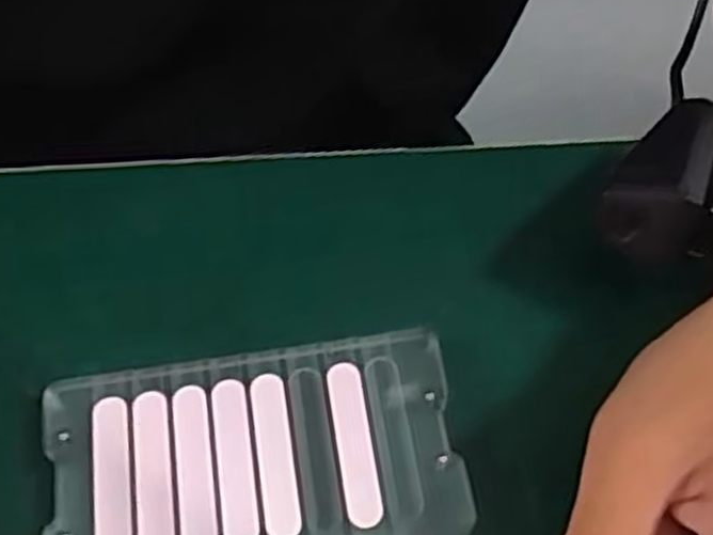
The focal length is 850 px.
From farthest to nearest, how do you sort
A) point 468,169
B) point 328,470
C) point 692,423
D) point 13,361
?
point 468,169
point 13,361
point 328,470
point 692,423

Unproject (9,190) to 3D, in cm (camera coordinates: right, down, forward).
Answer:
(-12.6, -2.8, 31.5)

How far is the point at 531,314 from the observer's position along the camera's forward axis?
298 mm

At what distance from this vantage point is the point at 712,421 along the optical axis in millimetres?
193

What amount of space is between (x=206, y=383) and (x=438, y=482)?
7.7 cm

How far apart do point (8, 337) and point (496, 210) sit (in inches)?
6.88

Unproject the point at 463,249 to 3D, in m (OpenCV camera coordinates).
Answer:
(0.039, -0.007, 0.307)

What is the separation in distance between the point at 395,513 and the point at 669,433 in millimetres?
85

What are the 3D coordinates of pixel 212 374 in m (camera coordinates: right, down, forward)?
(-0.045, 0.033, 0.266)

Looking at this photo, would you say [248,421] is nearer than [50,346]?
Yes

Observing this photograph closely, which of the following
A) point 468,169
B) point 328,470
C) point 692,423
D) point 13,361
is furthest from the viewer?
point 468,169

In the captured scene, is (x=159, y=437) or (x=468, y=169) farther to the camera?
(x=468, y=169)

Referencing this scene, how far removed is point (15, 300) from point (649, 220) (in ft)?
0.687

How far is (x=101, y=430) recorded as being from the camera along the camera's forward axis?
257 millimetres

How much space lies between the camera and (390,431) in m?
0.258

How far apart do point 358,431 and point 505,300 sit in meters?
0.077

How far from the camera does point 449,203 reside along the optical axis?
314 mm

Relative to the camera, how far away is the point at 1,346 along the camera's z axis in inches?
11.26

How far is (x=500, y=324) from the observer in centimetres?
29.5

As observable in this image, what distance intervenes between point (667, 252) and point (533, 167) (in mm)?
71

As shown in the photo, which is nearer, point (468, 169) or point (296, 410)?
point (296, 410)

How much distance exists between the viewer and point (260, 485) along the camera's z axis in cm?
24.9

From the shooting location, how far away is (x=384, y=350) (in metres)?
0.271
